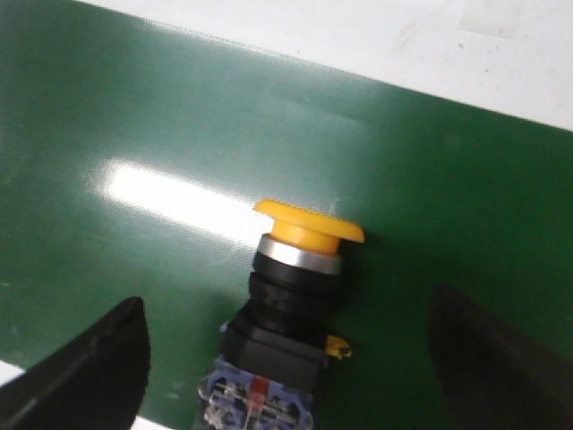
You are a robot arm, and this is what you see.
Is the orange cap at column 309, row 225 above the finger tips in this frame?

Yes.

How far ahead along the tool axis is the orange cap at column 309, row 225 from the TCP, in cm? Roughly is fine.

3 centimetres or so.

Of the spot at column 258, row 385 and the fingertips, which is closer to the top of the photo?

The fingertips are closer to the top edge than the spot at column 258, row 385.

